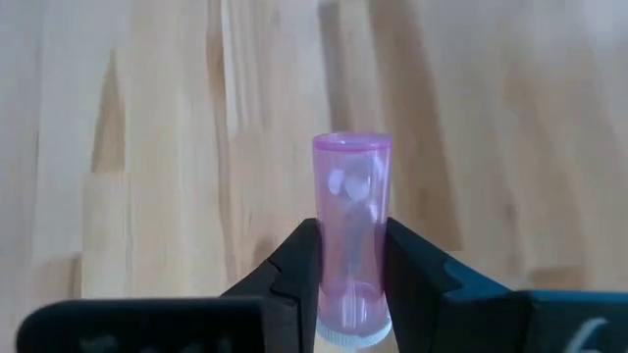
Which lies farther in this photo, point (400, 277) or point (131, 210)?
point (131, 210)

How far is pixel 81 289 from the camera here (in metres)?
0.256

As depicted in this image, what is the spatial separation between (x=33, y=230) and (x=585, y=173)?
17.65 inches

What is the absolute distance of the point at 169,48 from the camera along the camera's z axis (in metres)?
0.284

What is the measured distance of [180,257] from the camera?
25.4cm

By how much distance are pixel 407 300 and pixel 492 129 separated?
21.8 cm

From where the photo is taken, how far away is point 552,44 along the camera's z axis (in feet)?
0.838

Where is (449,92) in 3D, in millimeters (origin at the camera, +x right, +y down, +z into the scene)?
(105, -68, 257)

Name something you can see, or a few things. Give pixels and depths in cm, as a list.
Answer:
- medicine bottle (350, 235): 9.3 cm

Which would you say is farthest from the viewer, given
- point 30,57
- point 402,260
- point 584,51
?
point 30,57

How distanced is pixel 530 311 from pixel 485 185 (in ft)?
0.749

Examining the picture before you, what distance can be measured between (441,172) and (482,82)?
3.21 inches

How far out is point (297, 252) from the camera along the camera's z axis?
0.078m

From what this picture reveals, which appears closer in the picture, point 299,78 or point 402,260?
point 402,260

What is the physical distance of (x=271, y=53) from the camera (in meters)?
0.275

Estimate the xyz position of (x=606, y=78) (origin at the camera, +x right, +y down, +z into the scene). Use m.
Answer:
(0.225, -0.077, 0.247)

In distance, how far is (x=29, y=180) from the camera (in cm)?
27.4

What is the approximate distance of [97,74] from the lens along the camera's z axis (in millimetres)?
286
